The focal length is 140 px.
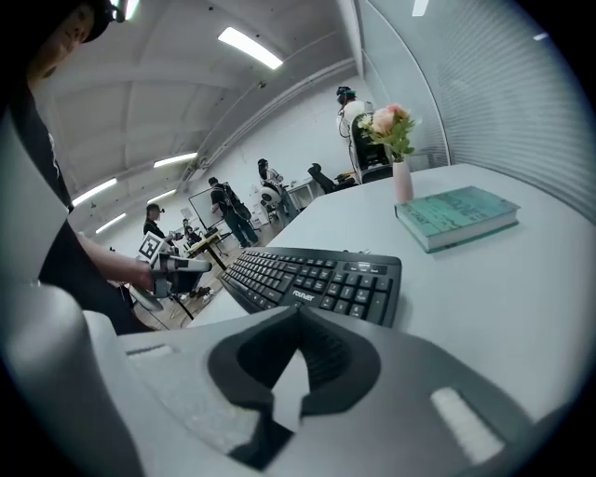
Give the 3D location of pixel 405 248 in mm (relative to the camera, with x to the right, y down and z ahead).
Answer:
(202, 16, 232)

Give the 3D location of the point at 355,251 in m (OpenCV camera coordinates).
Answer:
(0.121, 0.024, 0.294)

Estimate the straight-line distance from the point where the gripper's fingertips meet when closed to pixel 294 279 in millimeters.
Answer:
128

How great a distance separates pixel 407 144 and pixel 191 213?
7.721 meters

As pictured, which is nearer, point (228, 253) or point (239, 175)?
point (228, 253)

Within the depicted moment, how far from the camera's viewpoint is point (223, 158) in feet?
13.900

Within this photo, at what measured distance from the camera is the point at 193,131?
2.830 meters

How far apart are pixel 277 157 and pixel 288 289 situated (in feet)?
13.432

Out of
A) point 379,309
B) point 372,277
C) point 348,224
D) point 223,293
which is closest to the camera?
point 379,309

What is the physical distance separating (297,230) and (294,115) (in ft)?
12.321

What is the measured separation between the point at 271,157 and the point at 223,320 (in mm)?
4213

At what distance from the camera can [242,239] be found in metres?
3.249

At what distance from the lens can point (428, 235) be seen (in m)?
0.183

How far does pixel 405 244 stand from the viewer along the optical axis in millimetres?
239

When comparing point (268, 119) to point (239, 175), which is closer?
point (268, 119)

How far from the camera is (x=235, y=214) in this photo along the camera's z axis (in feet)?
10.013

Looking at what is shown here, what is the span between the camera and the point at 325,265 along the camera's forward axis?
21.7 cm

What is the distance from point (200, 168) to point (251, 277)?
5.826m

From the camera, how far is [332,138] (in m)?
2.764

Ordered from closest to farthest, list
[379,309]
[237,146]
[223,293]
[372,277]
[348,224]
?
[379,309] → [372,277] → [223,293] → [348,224] → [237,146]

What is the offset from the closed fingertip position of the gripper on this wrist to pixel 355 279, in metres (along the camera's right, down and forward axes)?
(0.079, -0.003, 0.065)

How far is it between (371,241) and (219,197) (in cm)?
332.5

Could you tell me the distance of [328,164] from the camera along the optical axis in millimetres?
3117

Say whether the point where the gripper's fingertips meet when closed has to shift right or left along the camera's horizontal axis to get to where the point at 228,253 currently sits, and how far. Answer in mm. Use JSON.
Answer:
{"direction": "left", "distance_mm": 1904}

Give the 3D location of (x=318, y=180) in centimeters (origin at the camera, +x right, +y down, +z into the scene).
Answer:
(32.0, -102.8, 229.8)

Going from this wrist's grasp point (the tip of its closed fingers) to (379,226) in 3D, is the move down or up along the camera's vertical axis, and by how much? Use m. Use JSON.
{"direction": "up", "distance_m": 0.087}
